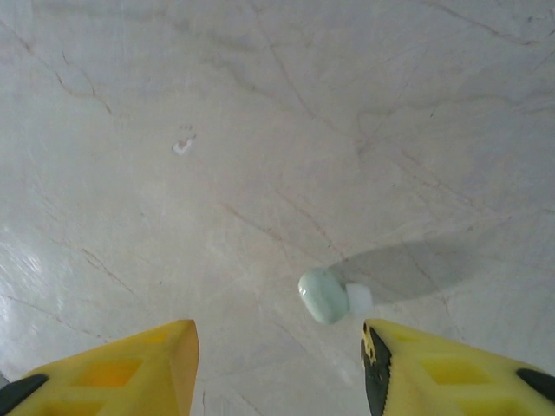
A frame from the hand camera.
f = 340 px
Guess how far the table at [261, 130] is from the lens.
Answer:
5.3 inches
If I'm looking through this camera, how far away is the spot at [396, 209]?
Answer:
5.0 inches
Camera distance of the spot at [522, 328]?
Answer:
4.8 inches
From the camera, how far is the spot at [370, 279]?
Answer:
5.2 inches
